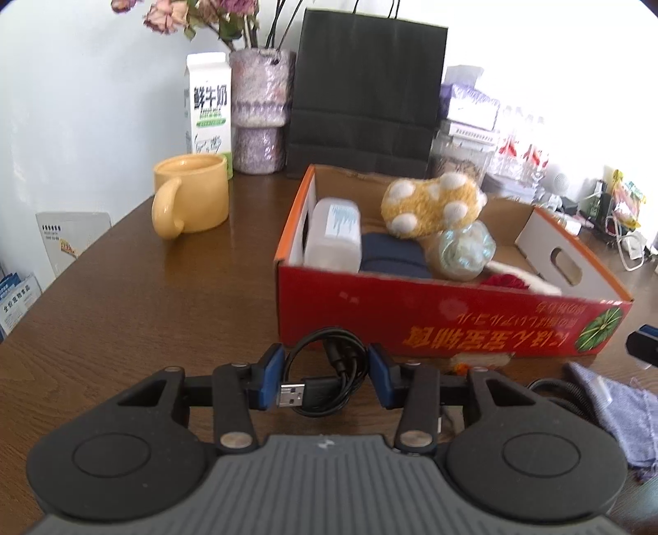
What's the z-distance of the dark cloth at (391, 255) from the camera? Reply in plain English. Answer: 10.8 in, roughly.
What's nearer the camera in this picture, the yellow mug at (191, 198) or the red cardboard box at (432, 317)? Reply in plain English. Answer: It's the red cardboard box.
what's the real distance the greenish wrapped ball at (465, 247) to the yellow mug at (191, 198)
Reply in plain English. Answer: Approximately 11.6 in.
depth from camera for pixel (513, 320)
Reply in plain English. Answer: It's 7.4 in away.
